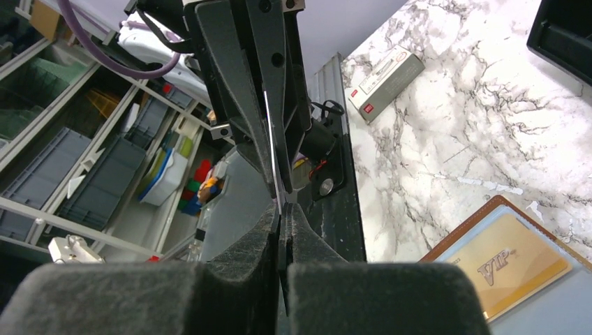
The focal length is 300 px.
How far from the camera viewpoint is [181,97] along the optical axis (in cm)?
257.7

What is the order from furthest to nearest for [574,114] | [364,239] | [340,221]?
[340,221]
[364,239]
[574,114]

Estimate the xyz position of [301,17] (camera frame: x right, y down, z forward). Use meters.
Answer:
(0.008, -0.328, 0.648)

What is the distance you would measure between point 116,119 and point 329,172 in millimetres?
2312

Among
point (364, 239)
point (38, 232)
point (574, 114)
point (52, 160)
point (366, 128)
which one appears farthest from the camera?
point (52, 160)

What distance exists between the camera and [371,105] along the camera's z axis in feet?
1.527

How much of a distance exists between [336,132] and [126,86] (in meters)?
2.584

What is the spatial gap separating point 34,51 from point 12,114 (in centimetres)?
54.7

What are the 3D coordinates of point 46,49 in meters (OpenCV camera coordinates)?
(-1.979, -0.946, 2.349)

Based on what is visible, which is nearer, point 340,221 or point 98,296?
point 98,296

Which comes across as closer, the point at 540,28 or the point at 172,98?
the point at 540,28

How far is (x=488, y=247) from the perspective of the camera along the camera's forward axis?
0.814ft

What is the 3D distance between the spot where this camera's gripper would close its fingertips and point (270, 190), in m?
0.023

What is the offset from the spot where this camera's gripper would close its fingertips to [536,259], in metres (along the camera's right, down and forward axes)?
(0.183, 0.048, 0.071)

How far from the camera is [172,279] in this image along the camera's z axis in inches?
1.30

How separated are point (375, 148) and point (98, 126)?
2.497 m

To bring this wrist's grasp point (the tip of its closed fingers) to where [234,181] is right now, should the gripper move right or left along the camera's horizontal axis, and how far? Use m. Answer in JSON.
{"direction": "left", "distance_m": 0.168}

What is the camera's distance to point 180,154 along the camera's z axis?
2.329m

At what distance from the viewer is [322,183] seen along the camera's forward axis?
1.625 feet

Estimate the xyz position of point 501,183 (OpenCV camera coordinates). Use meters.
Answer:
(0.189, 0.013, 0.279)

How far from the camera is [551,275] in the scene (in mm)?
211

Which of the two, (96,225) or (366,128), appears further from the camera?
(96,225)

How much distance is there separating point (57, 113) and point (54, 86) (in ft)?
1.097

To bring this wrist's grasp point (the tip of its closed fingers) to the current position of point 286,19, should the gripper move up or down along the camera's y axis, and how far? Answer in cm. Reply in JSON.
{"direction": "up", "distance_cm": 12.1}

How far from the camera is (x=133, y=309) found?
0.031 m

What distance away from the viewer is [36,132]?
1.962 meters

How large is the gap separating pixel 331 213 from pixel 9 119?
8.527ft
